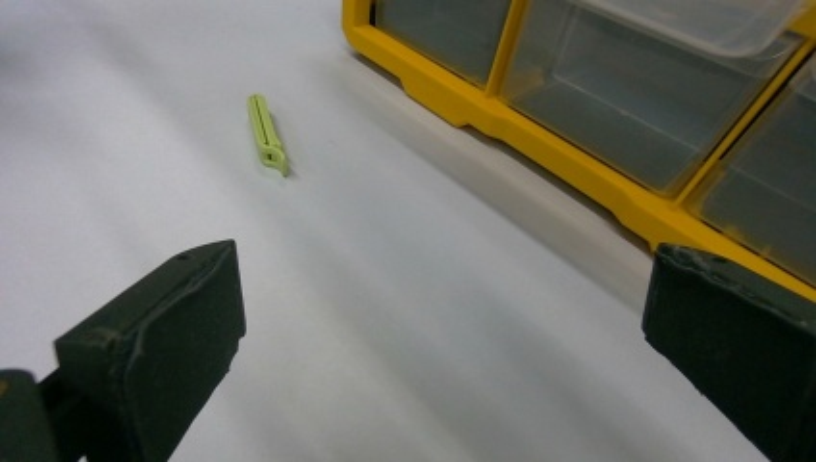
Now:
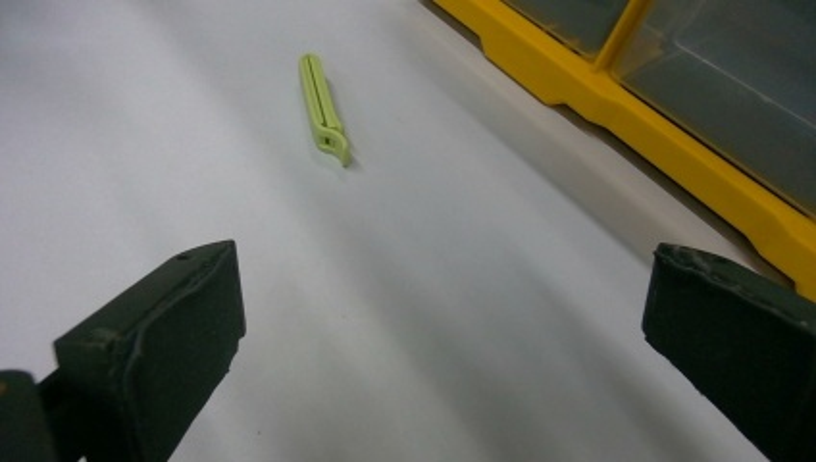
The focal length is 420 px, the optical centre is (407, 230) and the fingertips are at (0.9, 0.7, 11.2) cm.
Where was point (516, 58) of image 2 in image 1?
[429, 93]
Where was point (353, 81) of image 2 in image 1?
[293, 115]
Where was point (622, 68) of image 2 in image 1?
[508, 93]
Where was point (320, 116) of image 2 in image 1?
[263, 137]
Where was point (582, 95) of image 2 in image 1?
[480, 116]
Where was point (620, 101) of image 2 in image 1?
[507, 116]
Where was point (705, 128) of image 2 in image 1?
[573, 132]
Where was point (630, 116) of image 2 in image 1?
[515, 128]
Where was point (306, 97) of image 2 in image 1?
[253, 125]
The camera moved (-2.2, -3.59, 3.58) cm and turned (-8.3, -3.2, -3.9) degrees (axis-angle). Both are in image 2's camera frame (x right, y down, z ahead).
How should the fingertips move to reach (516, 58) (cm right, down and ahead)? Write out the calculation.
Same point in image 1: (429, 93)
Lens distortion: small
Corrected for the turn = (429, 93) rotated by (8.3, 3.2, 3.9) degrees = (467, 24)
Disparity in x = 467 - 516 = -49 px
Pixels from centre = 467 - 407 = 60 px
Depth = (focal length * move right - pixels from centre * move ahead) / disparity = (420 * (-2.2) - 60 * 3.58) / (-49) = (-924 - 214.8) / (-49) = -1138.8 / (-49) = 23.2 cm
Right of the camera = (x - centre x) * depth / focal length = (516 - 407) * 23.2 / 420 = 6.0 cm
Down from the camera = (y - centre y) * depth / focal length = (58 - 230) * 23.2 / 420 = -9.5 cm
Offset = (right, down, depth) - fingertips = (6.0, -9.5, 23.2) - (0.9, 0.7, 11.2) = (5.1, -10.2, 12.0) cm
Would closing now pinch that exact spot? no
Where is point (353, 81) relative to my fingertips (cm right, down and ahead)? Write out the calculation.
Same point in image 1: (293, 115)
Lens distortion: small
Corrected for the turn = (293, 115) rotated by (8.3, 3.2, 3.9) degrees = (323, 41)
Disparity in y = 41 - 81 = -40 px
Pixels from centre = 41 - 230 = -189 px
Depth = (focal length * move down - pixels from centre * move ahead) / disparity = (420 * (-3.59) - (-189) * 3.58) / (-40) = (-1507.8 - (-676.62)) / (-40) = -831.18 / (-40) = 20.8 cm
Right of the camera = (x - centre x) * depth / focal length = (353 - 407) * 20.8 / 420 = -2.7 cm
Down from the camera = (y - centre y) * depth / focal length = (81 - 230) * 20.8 / 420 = -7.4 cm
Offset = (right, down, depth) - fingertips = (-2.7, -7.4, 20.8) - (0.9, 0.7, 11.2) = (-3.6, -8.1, 9.6) cm
Would closing now pinch that exact spot? no
